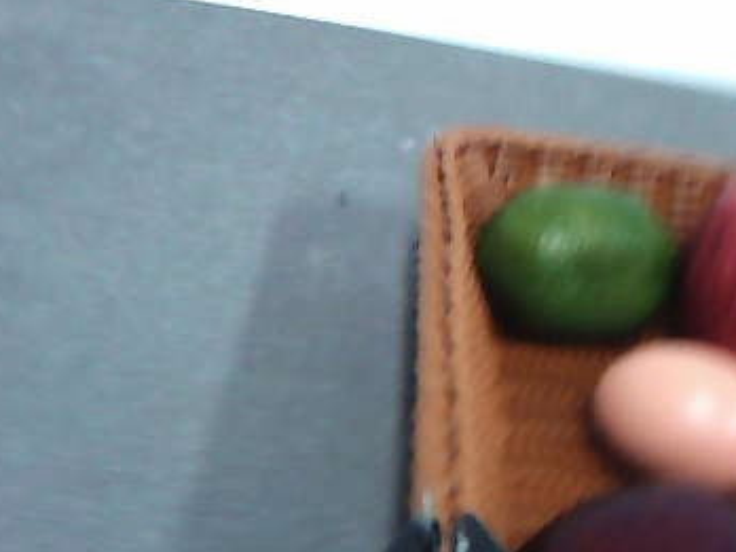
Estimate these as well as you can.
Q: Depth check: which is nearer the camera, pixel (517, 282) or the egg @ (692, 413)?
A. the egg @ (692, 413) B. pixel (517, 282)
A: A.
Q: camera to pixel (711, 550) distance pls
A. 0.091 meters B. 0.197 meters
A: B.
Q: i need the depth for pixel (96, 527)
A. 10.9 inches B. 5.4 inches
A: A.
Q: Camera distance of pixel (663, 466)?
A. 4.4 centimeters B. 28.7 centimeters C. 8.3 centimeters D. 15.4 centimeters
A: B.
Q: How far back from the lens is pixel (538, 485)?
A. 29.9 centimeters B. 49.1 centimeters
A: A.
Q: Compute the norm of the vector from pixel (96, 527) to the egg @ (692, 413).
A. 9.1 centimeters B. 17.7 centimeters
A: B.
